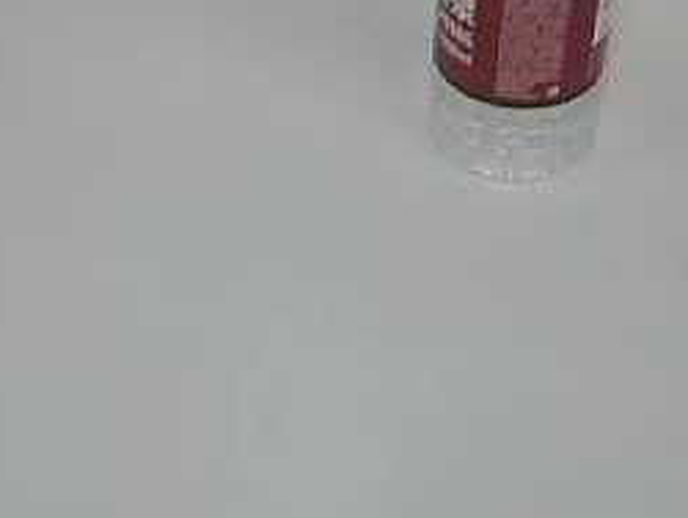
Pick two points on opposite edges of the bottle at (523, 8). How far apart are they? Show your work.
Actual size ≈ 5.9 cm
Opposite edges: (438, 4), (612, 13)
Size in pixels = sqrt((612 - 438)^2 + (13 - 4)^2) = 174 px
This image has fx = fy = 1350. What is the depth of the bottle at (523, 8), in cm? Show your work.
Distance from the camera = focal length * actual size / size in pixels = 1350 * 5.9 / 174 = 45.8 cm
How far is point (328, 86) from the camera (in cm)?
54.0
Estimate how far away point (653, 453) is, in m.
0.43
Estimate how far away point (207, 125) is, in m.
0.52
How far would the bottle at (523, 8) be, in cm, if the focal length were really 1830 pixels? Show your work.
Distance from the camera = focal length * actual size / size in pixels = 1830 * 5.9 / 174 = 62.1 cm
